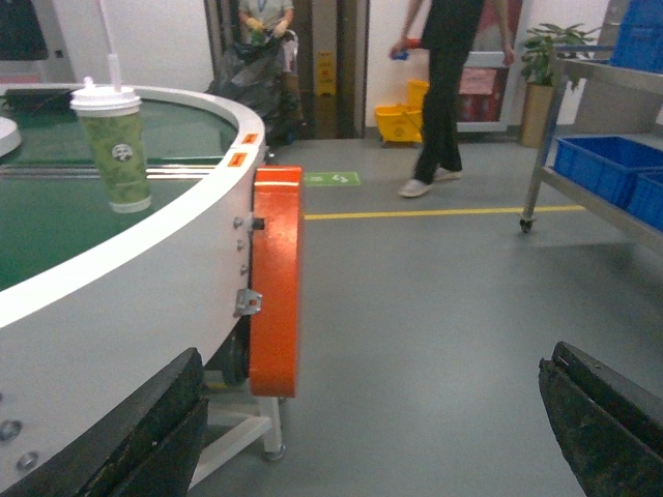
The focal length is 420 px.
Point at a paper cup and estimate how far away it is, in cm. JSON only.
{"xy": [111, 145], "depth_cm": 59.4}
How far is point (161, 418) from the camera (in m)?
0.081
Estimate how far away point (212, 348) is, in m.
0.666
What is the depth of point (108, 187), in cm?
63.3
